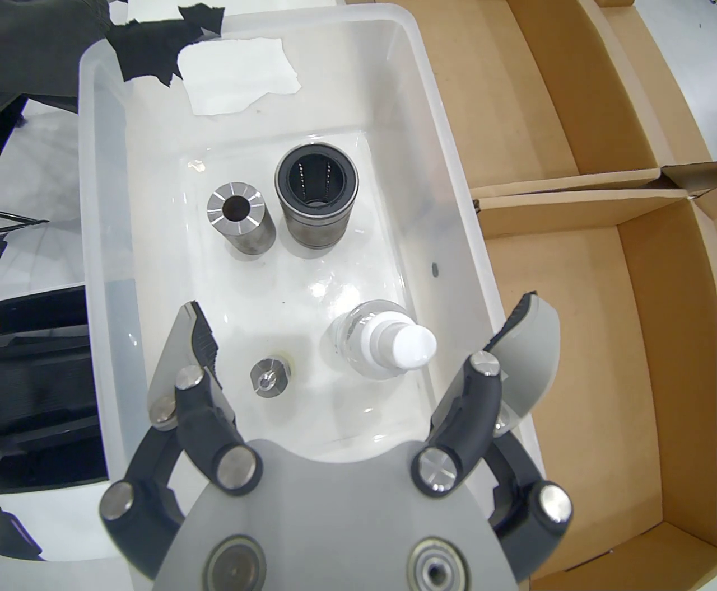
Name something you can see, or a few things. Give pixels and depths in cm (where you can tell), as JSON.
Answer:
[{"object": "small metal fitting", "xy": [271, 376], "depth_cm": 16.3}, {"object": "white cap", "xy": [387, 342]}, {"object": "black-rimmed bearing", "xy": [316, 192], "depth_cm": 21.1}, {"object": "paper scrap", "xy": [237, 74], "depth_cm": 17.1}, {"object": "steel sleeve", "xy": [240, 216], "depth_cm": 18.5}, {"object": "clear plastic bin", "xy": [101, 224]}]

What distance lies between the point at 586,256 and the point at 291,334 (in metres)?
0.289

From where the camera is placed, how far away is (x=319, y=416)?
210 millimetres

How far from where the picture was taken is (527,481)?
0.072m

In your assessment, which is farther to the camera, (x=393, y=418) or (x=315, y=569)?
(x=393, y=418)

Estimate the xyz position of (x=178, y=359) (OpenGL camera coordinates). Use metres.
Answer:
(-0.059, -0.026, -0.090)

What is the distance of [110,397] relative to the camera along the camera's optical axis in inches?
4.33

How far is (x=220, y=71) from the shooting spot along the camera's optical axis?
16.6 cm

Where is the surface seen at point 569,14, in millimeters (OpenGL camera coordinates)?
(219, 270, -230)

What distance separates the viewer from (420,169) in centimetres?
17.2

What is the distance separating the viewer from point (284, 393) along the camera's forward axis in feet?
0.688

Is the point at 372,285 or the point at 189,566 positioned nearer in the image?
the point at 189,566

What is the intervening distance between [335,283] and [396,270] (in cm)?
5.4

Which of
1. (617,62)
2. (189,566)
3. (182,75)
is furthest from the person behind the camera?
(617,62)

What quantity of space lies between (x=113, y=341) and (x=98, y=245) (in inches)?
1.77

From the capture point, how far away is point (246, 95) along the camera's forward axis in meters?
0.189

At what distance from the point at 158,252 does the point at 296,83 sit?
0.552 ft

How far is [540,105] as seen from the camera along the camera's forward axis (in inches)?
10.59
